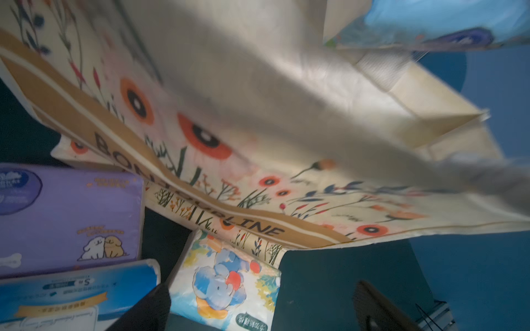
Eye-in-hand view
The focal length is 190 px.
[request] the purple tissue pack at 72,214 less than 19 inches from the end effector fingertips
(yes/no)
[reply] Yes
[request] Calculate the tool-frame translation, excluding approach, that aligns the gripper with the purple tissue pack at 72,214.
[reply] Left by 7.2 inches, down by 1.1 inches
